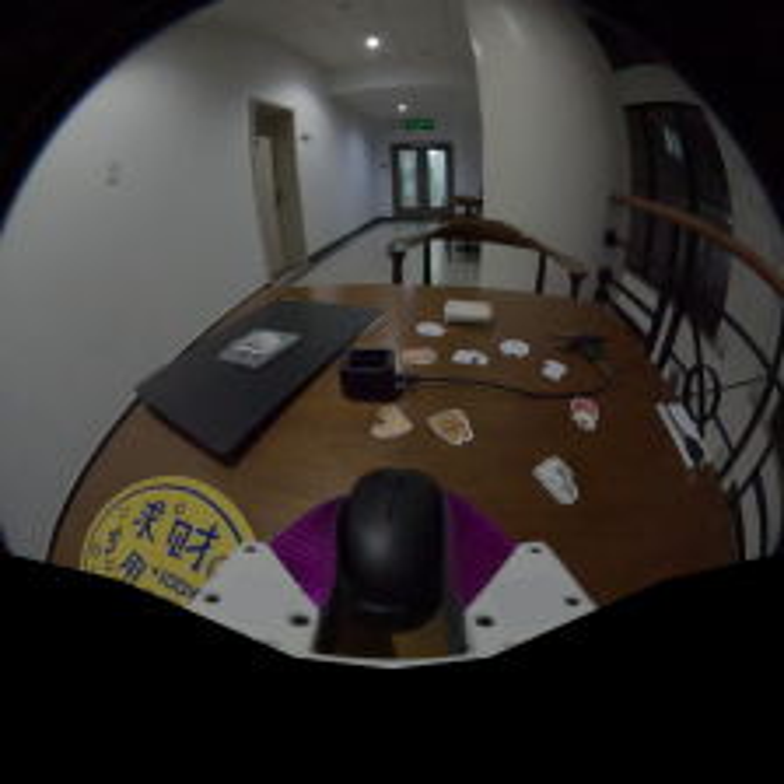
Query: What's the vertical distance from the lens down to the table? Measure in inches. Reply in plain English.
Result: It's 7.5 inches up.
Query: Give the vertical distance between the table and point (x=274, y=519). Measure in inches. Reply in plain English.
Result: Its height is 0.0 inches.
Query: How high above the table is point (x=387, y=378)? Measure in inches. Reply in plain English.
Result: Its height is 0.9 inches.
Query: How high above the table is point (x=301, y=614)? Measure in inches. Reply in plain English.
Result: It's 4.1 inches up.
